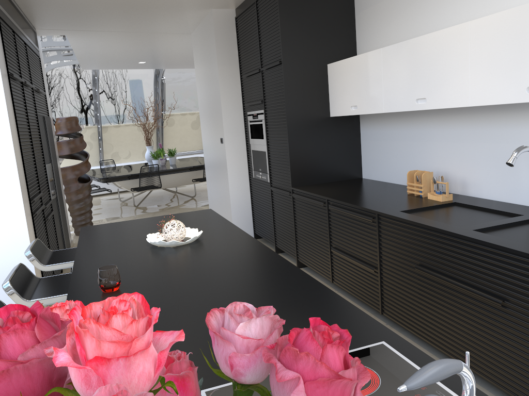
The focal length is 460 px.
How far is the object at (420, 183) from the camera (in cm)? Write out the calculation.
Edge pixels: (422, 170), (422, 197)
Real size ≈ 21.4 cm
Size in pixels = 197 − 170 = 27 px
Depth = focal length × real size / size in pixels = 460 × 21.4 / 27 = 364.6 cm
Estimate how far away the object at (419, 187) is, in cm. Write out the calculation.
Edge pixels: (418, 175), (419, 195)
Real size ≈ 15.7 cm
Size in pixels = √((419 − 418)² + (195 − 175)²) = 20 px
Depth = focal length × real size / size in pixels = 460 × 15.7 / 20 = 361.1 cm
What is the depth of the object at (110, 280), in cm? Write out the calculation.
Edge pixels: (108, 265), (108, 292)
Real size ≈ 12.3 cm
Size in pixels = 292 − 265 = 27 px
Depth = focal length × real size / size in pixels = 460 × 12.3 / 27 = 209.6 cm
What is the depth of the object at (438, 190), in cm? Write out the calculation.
Edge pixels: (427, 194), (452, 194)
Real size ≈ 18.1 cm
Size in pixels = 452 − 427 = 25 px
Depth = focal length × real size / size in pixels = 460 × 18.1 / 25 = 333.0 cm
